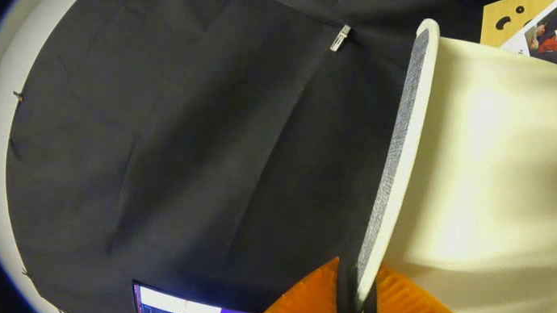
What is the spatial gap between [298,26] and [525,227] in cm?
86.3

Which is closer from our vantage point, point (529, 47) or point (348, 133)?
point (529, 47)

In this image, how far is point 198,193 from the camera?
0.742 m

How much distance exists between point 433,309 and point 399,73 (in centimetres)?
91.1

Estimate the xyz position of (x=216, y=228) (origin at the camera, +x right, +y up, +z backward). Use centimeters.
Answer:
(-19.3, -23.7, -74.6)

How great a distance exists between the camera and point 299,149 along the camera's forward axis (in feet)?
2.541

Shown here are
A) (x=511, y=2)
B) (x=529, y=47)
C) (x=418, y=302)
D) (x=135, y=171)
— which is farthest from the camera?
(x=135, y=171)

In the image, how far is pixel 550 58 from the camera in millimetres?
192

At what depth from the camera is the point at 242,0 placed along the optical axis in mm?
750

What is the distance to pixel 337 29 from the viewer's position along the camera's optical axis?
784mm

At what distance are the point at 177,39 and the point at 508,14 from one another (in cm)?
93.4

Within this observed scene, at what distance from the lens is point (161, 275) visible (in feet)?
2.351

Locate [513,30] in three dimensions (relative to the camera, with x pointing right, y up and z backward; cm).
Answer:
(47.2, 32.5, -33.5)

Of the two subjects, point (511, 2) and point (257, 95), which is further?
point (257, 95)

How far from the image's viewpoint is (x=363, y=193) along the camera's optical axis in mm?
794

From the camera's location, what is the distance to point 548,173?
104 mm

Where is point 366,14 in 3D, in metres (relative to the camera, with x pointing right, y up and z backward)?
(0.249, 0.529, -0.707)

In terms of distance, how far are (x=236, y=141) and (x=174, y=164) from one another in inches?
7.83

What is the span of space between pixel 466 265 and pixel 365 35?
87.4 centimetres

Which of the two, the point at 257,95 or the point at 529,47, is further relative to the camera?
the point at 257,95

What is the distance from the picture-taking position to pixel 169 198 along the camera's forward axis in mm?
732

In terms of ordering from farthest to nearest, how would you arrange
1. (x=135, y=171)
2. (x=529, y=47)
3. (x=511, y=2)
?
(x=135, y=171), (x=511, y=2), (x=529, y=47)

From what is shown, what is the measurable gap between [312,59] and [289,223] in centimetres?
58.2
